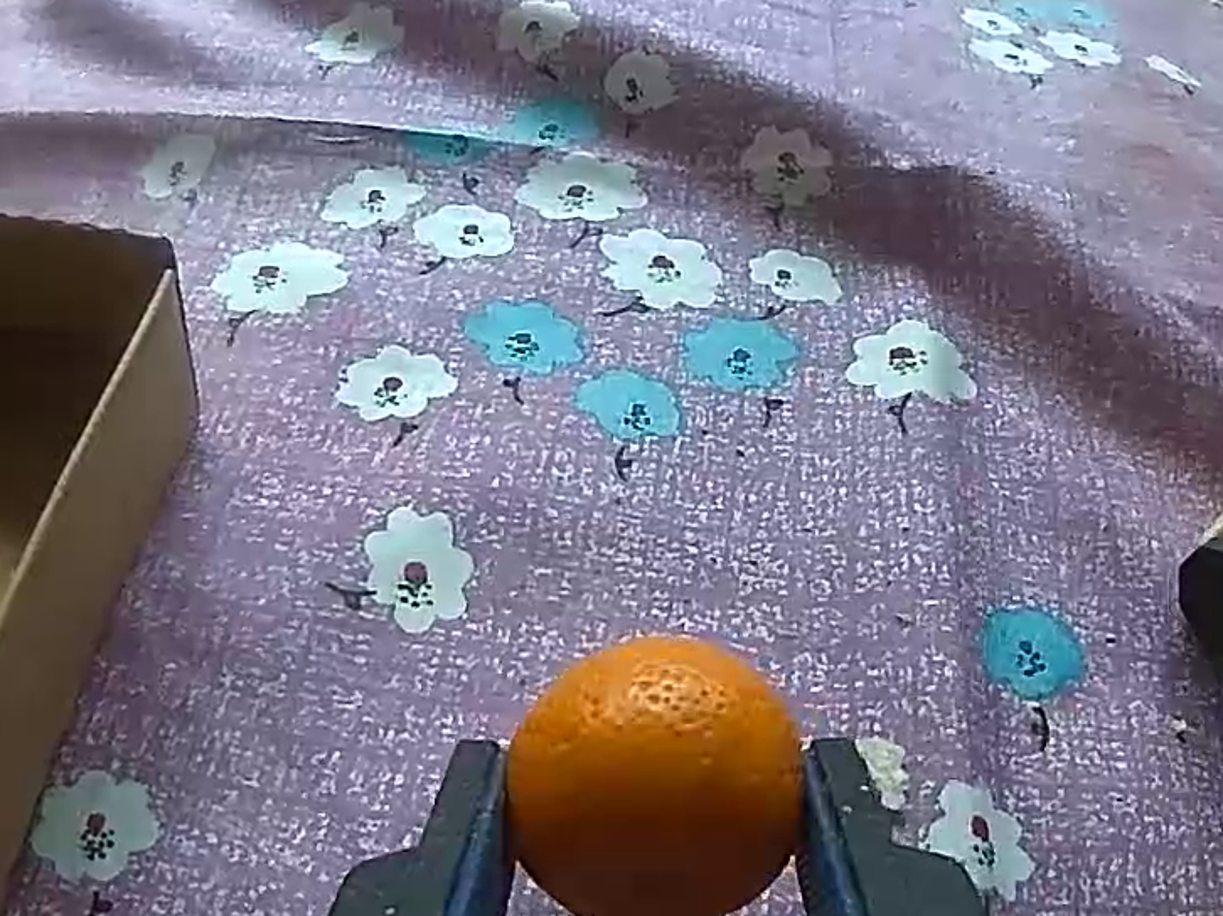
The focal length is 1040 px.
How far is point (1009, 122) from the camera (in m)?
0.265
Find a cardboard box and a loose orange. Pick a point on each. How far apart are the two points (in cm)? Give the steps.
Cardboard box: at (51, 524), depth ≈ 12.0 cm
Loose orange: at (659, 852), depth ≈ 10.6 cm
Difference in the image plane ≈ 8.7 cm
Depth difference = 12.0 - 10.6 = 1.4 cm
Distance = √(difference in the image plane² + depth difference²) = √(8.7² + 1.4²) = 8.8 cm
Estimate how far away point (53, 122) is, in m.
0.223
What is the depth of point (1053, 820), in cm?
14.7
